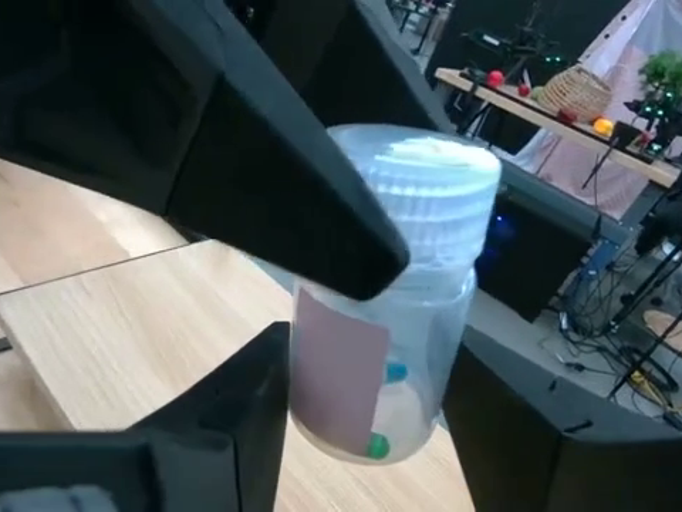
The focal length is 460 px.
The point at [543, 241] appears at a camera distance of 89.5 inches.
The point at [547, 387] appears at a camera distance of 2.8 inches.
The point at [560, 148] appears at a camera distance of 98.0 inches.
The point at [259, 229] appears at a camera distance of 2.6 inches.
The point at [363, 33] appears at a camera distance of 4.0 inches.
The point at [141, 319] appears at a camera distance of 12.3 inches.
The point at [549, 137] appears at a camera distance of 99.1 inches.
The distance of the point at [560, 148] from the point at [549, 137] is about 3.4 inches.
